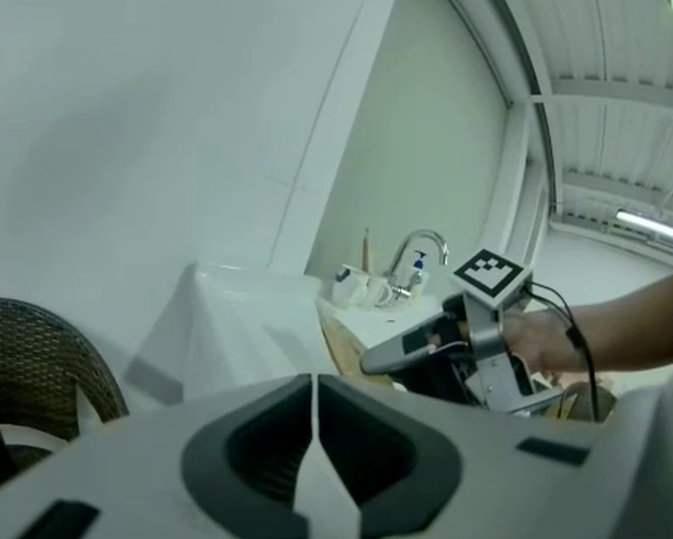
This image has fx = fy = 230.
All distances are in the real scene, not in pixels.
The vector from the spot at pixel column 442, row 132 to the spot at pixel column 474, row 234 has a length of 85.8 centimetres.
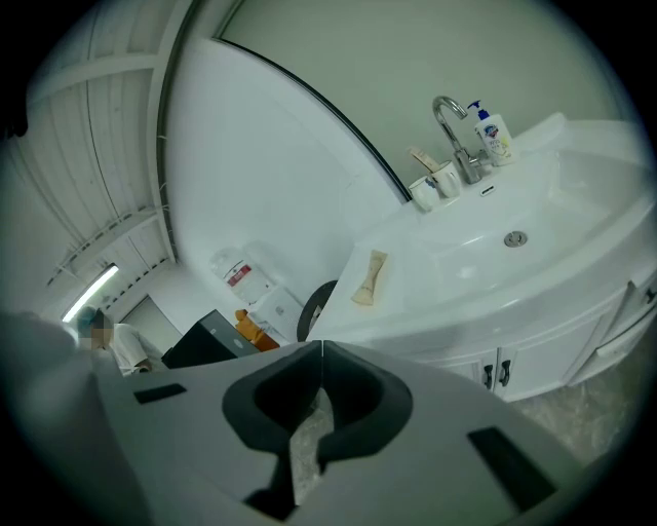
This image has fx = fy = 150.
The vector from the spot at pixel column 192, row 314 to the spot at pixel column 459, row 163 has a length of 390.3 centimetres.
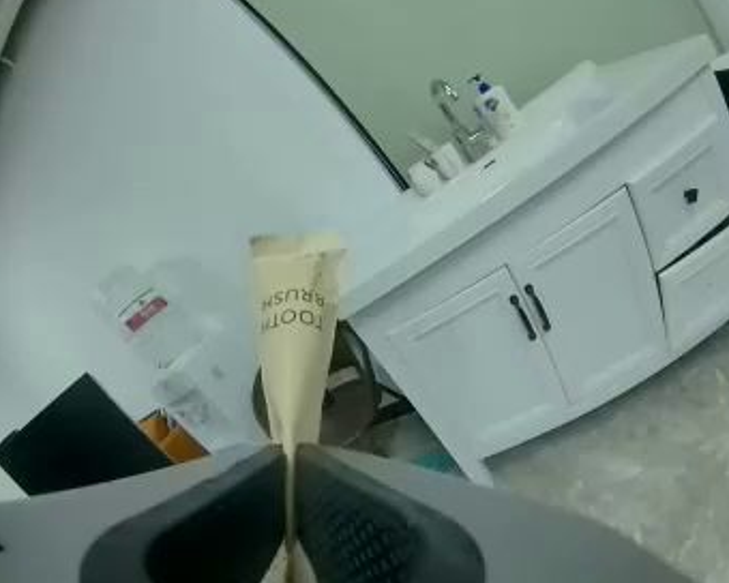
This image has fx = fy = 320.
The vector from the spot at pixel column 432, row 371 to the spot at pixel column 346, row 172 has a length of 67.7 centimetres.
